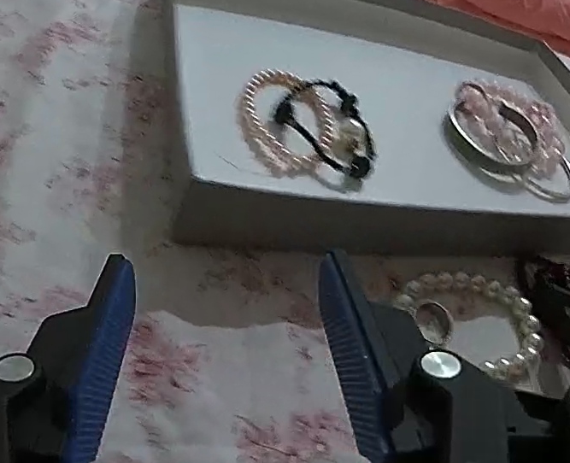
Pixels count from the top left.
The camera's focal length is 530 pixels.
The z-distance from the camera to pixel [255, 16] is 314 mm.
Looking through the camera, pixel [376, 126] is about 283 mm away.
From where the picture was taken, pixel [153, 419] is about 149 mm away.
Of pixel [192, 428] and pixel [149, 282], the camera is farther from pixel [149, 282].
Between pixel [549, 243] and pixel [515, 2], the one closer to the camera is pixel [549, 243].
